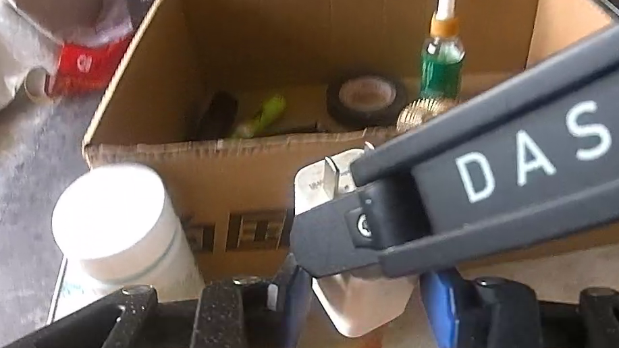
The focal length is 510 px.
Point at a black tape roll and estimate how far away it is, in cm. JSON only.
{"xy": [360, 98], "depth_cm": 40.7}
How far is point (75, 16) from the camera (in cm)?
125.8
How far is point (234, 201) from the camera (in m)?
0.23
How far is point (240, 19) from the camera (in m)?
0.39
